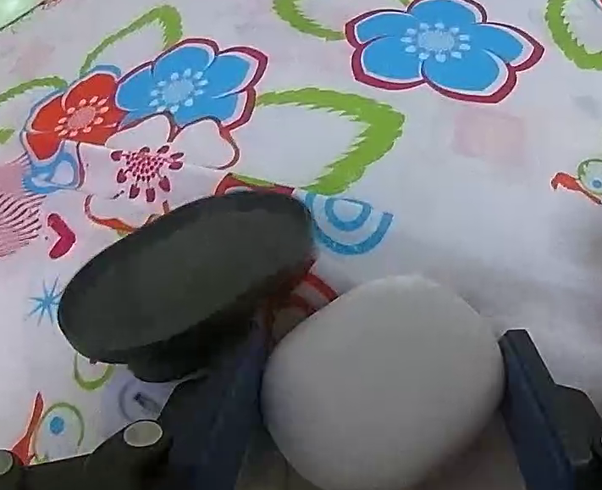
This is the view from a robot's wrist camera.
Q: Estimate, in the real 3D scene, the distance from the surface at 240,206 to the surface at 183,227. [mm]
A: 18 mm
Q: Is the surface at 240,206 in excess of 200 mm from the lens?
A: No
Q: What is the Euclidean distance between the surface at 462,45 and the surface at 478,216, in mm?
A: 91 mm
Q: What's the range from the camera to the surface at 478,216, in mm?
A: 148 mm
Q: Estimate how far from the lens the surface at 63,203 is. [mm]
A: 186 mm
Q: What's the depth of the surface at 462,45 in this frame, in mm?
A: 198 mm
